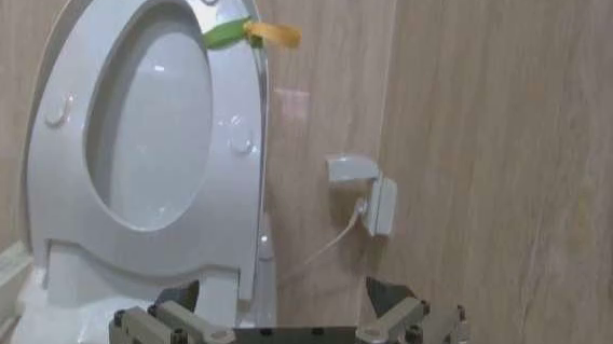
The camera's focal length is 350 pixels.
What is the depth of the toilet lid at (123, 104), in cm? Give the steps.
Actual span: about 38.1 cm
Edge pixels: (35, 94), (263, 121)
Apparent span = sqrt((263 - 35)^2 + (121 - 94)^2) = 230 px
Distance from the camera = focal length * actual span / apparent span = 350 * 38.1 / 230 = 58.0 cm
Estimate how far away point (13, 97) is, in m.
0.897
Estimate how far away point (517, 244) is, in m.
0.396
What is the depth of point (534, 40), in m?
0.400
